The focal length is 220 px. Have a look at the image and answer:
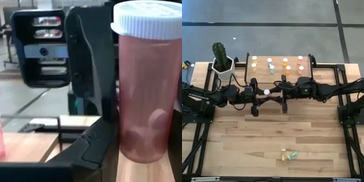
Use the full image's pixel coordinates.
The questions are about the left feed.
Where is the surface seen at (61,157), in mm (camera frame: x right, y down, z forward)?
(-8, 18, 64)

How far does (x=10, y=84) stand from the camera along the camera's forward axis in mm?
4488

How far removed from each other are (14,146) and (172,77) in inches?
13.58

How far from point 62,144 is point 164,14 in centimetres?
62.4

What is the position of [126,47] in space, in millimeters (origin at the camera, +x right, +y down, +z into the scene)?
(12, -15, 75)

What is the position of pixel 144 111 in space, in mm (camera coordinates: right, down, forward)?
(20, 8, 83)

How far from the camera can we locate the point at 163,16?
65 millimetres

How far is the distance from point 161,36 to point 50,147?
1.079 feet

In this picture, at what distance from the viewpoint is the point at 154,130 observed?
0.09 m

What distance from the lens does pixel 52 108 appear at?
124.42 inches

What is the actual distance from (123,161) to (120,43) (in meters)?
0.51

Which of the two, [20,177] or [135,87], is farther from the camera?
[135,87]

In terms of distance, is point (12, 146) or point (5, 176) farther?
point (12, 146)

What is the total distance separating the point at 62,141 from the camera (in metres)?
0.66

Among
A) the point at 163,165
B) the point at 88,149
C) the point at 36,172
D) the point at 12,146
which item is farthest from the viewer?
the point at 163,165

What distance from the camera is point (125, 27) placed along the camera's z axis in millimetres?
71

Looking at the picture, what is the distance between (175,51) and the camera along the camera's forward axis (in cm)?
7.2

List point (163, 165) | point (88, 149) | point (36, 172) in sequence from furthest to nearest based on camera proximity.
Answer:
point (163, 165) > point (88, 149) > point (36, 172)

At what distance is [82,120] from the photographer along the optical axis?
779 mm

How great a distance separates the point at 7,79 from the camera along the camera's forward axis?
4.83 metres

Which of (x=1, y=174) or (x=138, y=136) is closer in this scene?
(x=1, y=174)

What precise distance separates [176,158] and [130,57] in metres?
0.04
